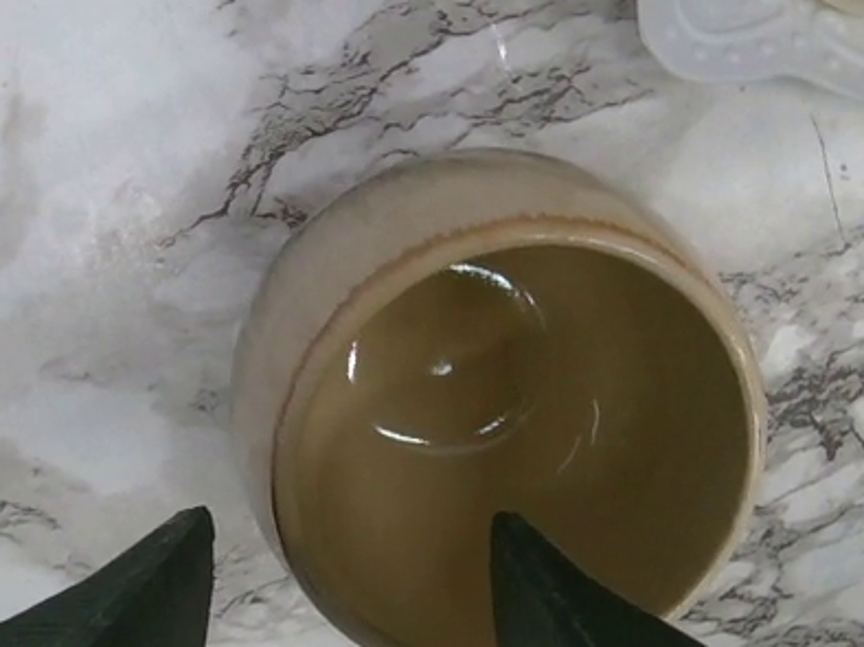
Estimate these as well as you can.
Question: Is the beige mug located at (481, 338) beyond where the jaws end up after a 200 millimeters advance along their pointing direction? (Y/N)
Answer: N

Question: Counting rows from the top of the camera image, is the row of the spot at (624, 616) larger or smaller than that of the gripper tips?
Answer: Larger

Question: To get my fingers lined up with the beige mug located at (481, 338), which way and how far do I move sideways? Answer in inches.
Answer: Right: 1.2 inches

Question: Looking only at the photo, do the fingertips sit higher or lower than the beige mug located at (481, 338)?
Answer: Lower

